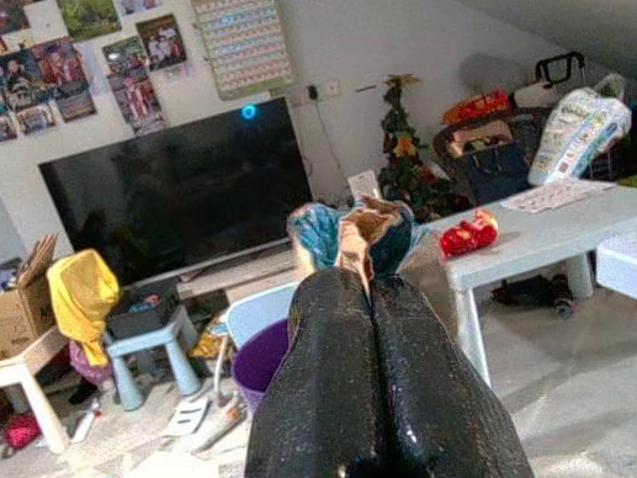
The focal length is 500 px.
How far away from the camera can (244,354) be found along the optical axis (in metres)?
0.855

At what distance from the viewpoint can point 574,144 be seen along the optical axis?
180.0 centimetres

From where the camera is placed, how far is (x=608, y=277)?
568 millimetres

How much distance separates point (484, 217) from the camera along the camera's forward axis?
52.91 inches

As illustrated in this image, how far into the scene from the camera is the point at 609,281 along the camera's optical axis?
570 mm

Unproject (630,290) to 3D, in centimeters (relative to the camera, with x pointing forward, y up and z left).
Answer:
(54.3, -5.6, -34.1)

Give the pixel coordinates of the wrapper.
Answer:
[357,233]

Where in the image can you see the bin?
(265, 357)

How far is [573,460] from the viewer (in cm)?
111.6

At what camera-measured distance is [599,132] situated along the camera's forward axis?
1.784 metres

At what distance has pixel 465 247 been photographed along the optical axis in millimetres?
1323
